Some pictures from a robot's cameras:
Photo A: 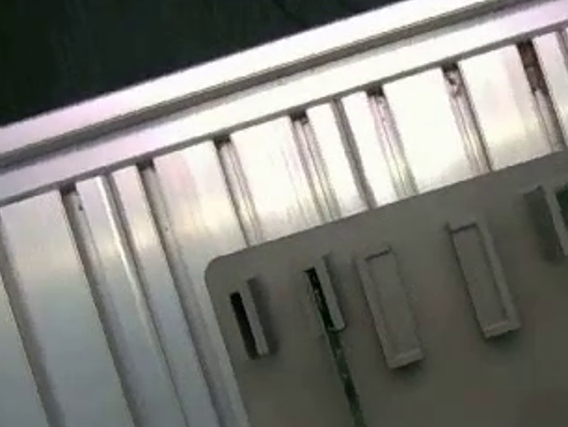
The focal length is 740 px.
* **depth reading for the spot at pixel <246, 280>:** 13.5 inches.
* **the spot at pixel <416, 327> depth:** 13.6 inches.
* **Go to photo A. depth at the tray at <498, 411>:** 13.4 inches.
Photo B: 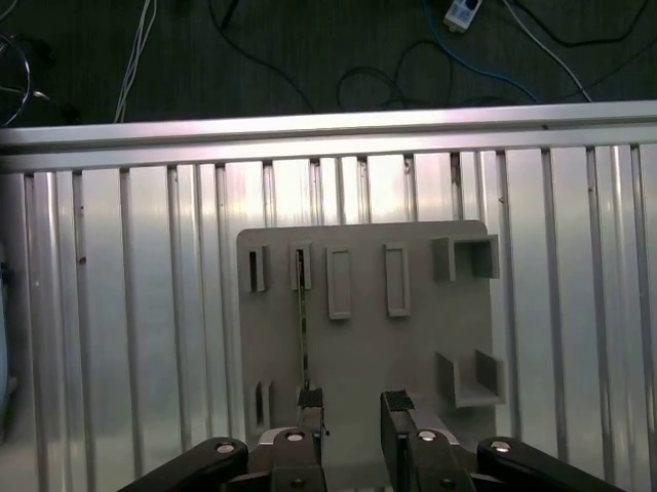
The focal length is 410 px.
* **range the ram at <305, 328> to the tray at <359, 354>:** 1.9 inches.
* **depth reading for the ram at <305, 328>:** 13.0 inches.
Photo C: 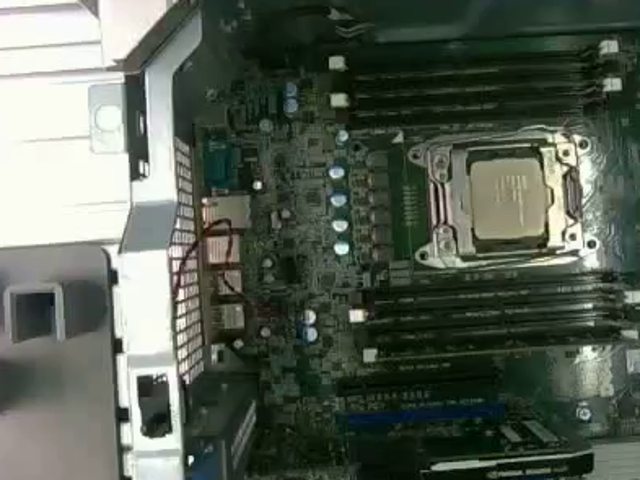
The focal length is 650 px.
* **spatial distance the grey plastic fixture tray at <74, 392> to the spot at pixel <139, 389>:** 7.3 inches.
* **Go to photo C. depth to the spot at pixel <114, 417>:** 14.6 inches.
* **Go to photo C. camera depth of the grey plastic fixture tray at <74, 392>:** 14.6 inches.
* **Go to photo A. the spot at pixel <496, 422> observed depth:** 13.4 inches.
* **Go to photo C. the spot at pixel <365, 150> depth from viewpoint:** 14.0 inches.
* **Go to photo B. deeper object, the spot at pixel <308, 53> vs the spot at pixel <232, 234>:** The spot at pixel <308, 53>.
